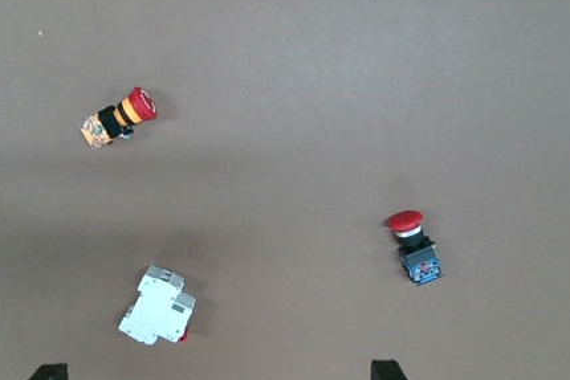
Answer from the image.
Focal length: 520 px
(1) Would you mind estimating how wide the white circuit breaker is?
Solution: Approx. 0.060 m.
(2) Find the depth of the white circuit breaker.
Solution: Approx. 0.567 m.
